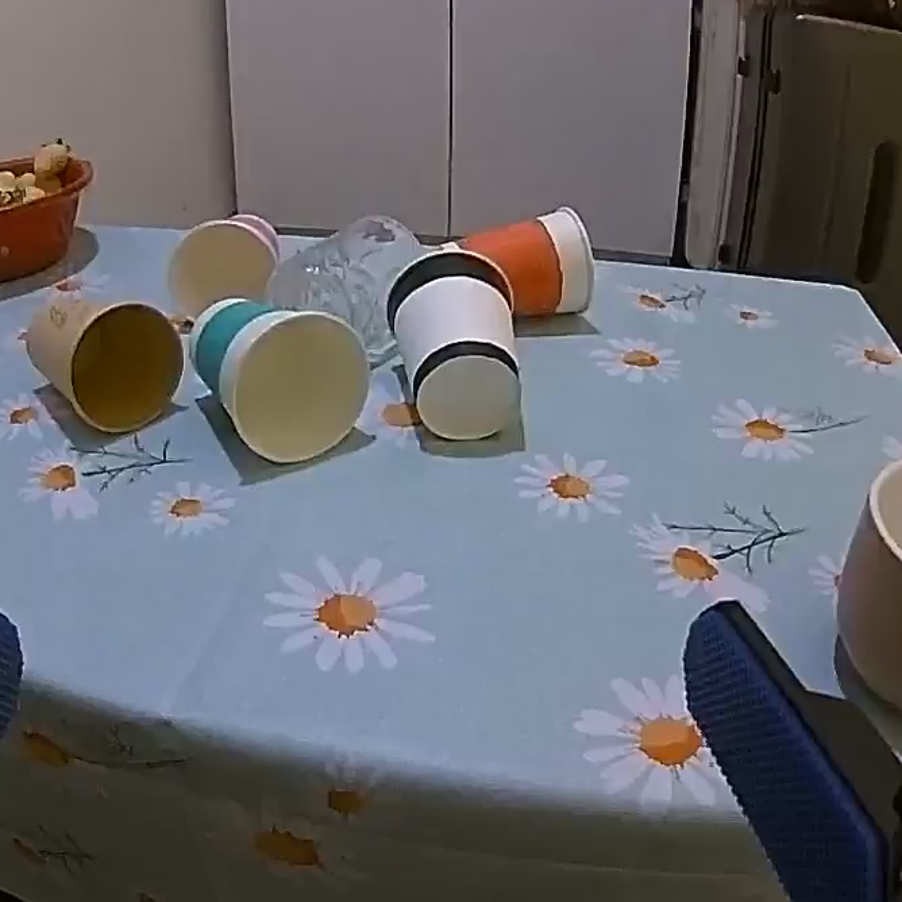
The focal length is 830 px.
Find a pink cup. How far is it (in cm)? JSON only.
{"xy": [223, 261], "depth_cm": 53.6}
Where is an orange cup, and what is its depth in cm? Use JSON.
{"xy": [540, 261], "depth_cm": 52.1}
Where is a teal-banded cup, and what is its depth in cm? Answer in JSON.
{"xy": [277, 376], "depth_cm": 39.6}
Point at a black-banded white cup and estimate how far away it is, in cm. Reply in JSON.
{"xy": [459, 355], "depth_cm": 40.3}
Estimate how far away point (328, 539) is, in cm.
36.2
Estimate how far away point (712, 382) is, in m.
0.475
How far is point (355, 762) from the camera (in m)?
0.257
